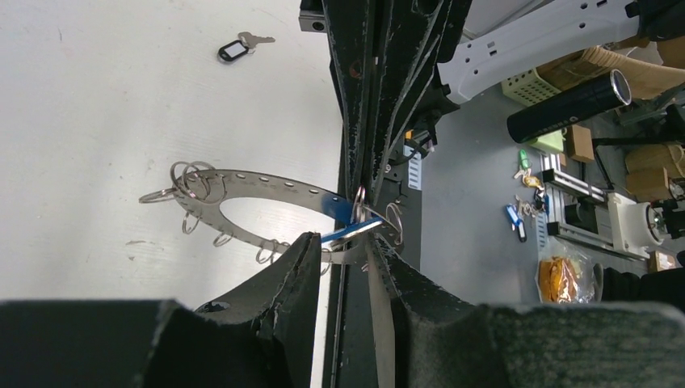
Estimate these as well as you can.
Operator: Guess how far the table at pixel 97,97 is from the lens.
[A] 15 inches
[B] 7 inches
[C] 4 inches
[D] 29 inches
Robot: [A]
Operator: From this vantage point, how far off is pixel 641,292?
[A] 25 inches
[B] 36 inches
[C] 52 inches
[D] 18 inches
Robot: [B]
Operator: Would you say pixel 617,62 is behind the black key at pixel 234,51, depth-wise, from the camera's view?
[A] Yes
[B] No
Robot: [A]
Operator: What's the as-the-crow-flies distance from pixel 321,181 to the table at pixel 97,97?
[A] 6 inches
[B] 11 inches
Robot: [B]
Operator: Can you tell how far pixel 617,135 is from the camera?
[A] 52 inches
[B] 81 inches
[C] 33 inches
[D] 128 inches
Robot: [D]
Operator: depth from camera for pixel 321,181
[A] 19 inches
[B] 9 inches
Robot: [A]
